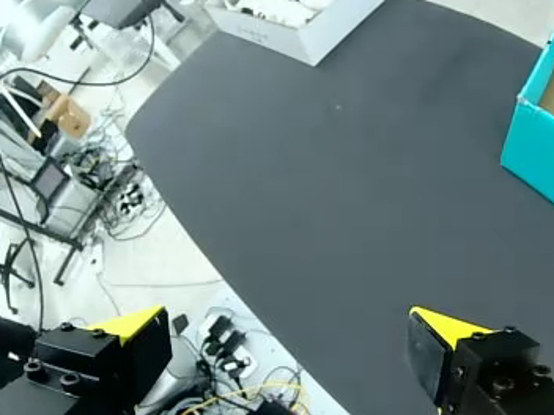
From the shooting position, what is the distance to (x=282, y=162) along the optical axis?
0.58 meters

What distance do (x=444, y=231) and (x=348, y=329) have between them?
0.626ft

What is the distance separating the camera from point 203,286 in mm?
1469

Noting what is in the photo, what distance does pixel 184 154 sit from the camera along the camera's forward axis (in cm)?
69.0

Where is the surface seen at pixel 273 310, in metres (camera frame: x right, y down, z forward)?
(-0.007, 0.156, 0.488)

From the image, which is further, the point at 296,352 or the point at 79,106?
the point at 79,106

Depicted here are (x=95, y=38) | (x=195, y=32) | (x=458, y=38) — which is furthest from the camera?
(x=95, y=38)

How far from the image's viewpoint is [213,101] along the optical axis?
0.72 meters

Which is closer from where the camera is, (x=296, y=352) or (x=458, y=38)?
(x=296, y=352)

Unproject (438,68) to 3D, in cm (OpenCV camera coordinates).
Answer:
(29.1, -25.1, 51.4)

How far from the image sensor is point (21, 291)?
2214 millimetres

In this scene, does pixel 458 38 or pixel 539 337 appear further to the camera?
pixel 458 38

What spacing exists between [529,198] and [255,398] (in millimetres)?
1079

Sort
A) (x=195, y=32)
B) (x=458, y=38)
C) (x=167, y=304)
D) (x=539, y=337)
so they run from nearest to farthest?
1. (x=539, y=337)
2. (x=458, y=38)
3. (x=167, y=304)
4. (x=195, y=32)

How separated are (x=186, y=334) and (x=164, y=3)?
5.323 feet

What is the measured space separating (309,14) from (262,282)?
19.67 inches

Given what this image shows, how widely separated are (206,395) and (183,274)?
2.024 feet

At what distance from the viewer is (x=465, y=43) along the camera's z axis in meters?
0.51

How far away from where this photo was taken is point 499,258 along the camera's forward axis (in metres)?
0.38

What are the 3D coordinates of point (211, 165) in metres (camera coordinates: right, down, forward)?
(-0.129, -0.081, 0.643)

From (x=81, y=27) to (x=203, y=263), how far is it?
8.010 ft

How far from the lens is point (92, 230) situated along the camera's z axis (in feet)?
6.41

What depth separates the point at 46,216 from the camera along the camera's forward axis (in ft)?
5.57
